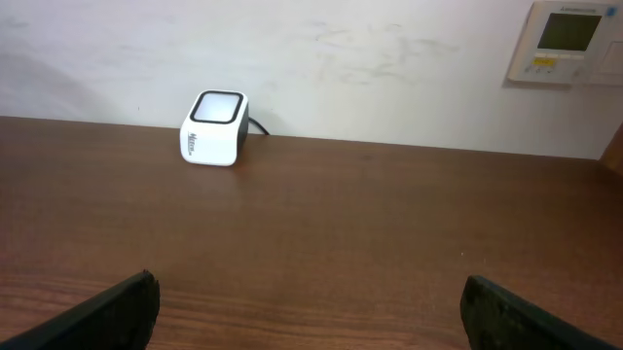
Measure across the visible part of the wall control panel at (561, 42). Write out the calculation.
Physical span ≈ 14.5 cm
Edges: (520, 40), (603, 44)
Span in the image = √((603 - 520)² + (44 - 40)²) = 83 px
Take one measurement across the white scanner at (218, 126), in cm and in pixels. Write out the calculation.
Physical span ≈ 14.1 cm
Edges: (182, 157), (248, 102)
Span in the image = √((248 - 182)² + (157 - 102)²) = 86 px
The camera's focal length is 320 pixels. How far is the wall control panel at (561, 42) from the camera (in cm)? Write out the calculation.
Depth = focal length · physical span / span in the image = 320 · 14.5 / 83 = 55.9 cm
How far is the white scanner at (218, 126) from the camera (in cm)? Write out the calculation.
Depth = focal length · physical span / span in the image = 320 · 14.1 / 86 = 52.5 cm
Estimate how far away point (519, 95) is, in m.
0.60
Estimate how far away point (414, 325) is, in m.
0.28
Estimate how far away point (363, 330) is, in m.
0.27
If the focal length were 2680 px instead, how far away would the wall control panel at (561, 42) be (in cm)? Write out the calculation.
Depth = focal length · physical span / span in the image = 2680 · 14.5 / 83 = 468.2 cm
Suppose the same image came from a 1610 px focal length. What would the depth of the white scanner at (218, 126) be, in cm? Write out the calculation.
Depth = focal length · physical span / span in the image = 1610 · 14.1 / 86 = 264.0 cm
